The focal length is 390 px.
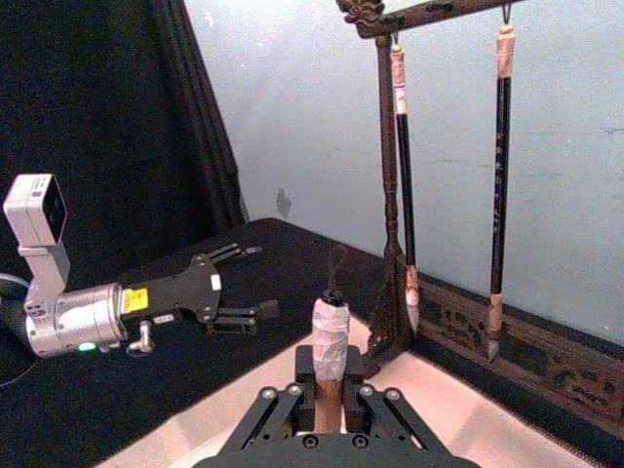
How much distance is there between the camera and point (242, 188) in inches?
39.69

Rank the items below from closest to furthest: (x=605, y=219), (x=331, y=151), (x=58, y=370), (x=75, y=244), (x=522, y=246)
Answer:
(x=605, y=219) → (x=522, y=246) → (x=58, y=370) → (x=331, y=151) → (x=75, y=244)

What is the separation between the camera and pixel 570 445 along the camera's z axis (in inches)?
12.13

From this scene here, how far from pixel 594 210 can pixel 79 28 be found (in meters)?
0.936

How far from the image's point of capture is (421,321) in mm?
387

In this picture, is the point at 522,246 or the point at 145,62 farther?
the point at 145,62

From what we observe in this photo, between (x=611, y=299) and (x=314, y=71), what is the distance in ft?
1.656

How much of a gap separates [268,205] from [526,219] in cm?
60.8

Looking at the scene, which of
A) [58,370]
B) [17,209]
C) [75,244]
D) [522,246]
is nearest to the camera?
[17,209]

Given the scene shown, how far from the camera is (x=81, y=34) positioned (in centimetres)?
77.7

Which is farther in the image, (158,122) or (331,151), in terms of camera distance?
(158,122)

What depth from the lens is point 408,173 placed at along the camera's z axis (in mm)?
321

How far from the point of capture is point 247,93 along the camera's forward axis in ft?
2.650

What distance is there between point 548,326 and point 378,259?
266mm

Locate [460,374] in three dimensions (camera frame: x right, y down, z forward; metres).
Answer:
(0.154, 0.144, 0.390)

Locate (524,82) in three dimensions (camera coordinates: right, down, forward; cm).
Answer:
(21.3, -15.1, 37.8)

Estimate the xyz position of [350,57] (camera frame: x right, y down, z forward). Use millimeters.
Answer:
(58, -255, 550)

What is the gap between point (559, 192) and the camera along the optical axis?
39.1cm

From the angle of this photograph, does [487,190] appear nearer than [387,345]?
No

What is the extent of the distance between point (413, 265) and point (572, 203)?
0.602 ft

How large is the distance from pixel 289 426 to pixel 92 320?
11.92 inches

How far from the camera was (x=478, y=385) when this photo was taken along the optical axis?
1.231 ft

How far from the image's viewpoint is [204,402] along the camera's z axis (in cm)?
43.3
